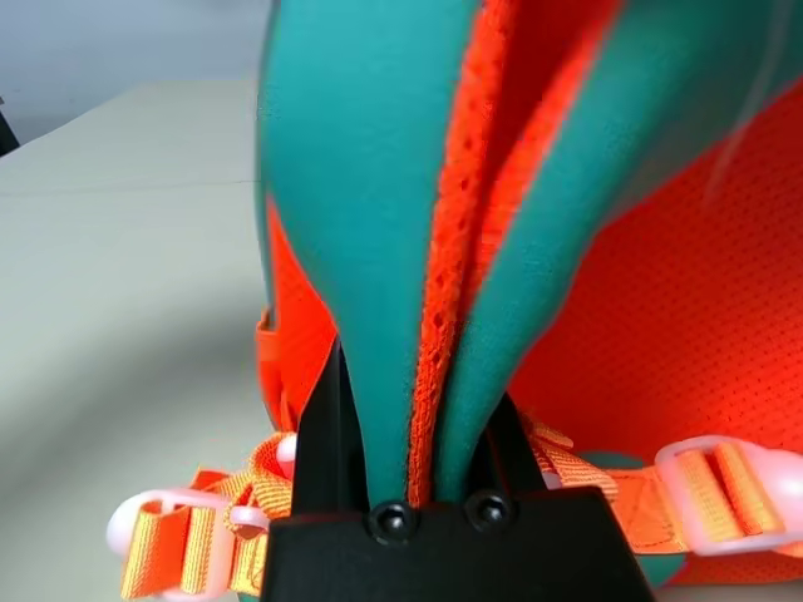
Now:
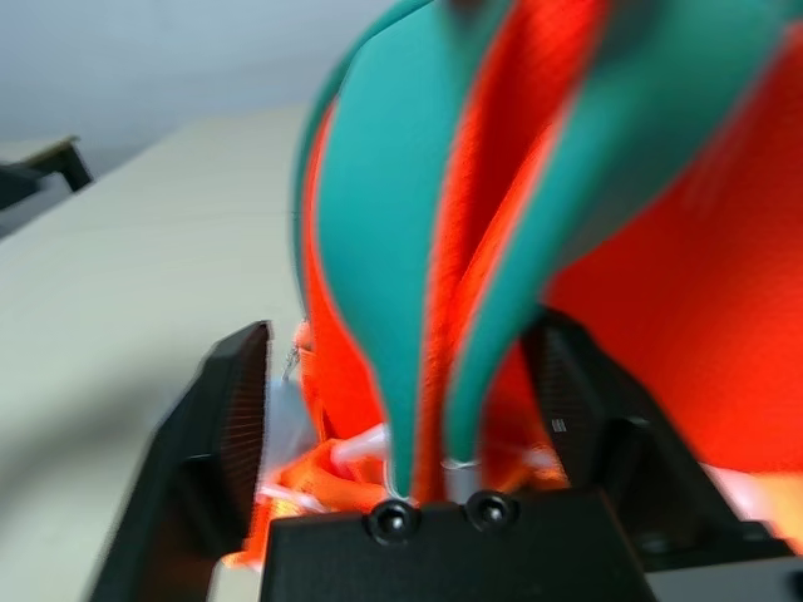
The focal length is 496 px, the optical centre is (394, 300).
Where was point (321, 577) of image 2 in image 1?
on the gripper
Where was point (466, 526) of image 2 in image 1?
on the gripper
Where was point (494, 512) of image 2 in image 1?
on the gripper
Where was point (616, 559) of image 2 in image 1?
on the gripper
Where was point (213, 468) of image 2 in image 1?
on the gripper
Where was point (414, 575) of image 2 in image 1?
on the gripper
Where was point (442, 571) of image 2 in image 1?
on the gripper
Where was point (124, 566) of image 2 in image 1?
on the gripper
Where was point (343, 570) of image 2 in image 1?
on the gripper
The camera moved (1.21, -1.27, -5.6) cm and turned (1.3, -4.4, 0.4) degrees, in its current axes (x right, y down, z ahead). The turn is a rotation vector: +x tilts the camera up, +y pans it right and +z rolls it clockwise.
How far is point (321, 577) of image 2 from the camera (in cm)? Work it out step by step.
In image 1: it moves with the camera, so can't triangulate
Depth by eye ≈ 6.1 cm
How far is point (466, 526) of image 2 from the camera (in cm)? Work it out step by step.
In image 1: it moves with the camera, so can't triangulate
Depth by eye ≈ 6.5 cm
